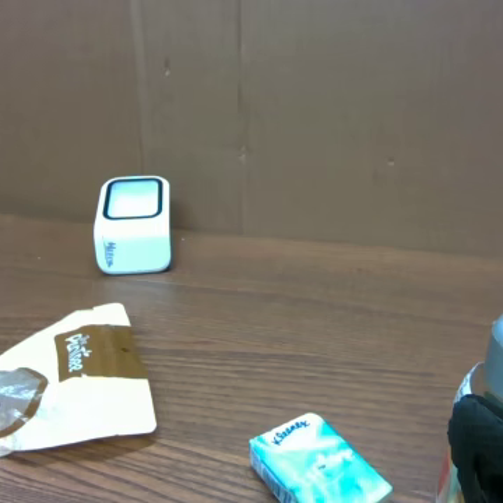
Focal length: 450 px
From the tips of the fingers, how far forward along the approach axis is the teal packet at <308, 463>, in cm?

12 centimetres.

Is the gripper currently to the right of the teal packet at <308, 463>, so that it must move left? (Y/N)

N.

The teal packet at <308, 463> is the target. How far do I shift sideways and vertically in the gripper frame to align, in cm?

Right by 4 centimetres / down by 16 centimetres.

